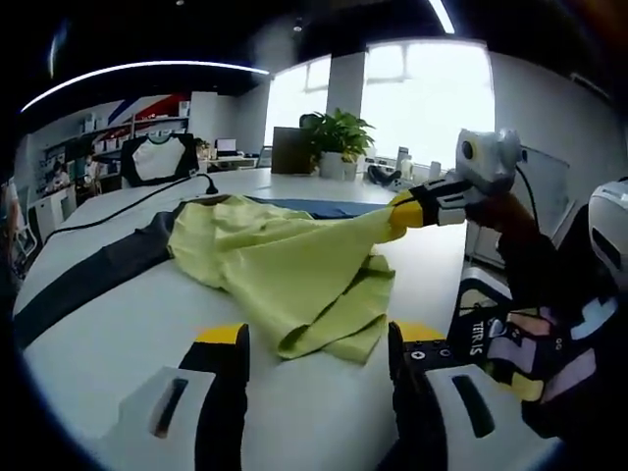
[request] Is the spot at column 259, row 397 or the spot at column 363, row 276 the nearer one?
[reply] the spot at column 259, row 397
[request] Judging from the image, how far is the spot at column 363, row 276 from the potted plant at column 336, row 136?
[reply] 0.857 m
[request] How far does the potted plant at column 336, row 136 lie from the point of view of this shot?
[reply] 0.901 m
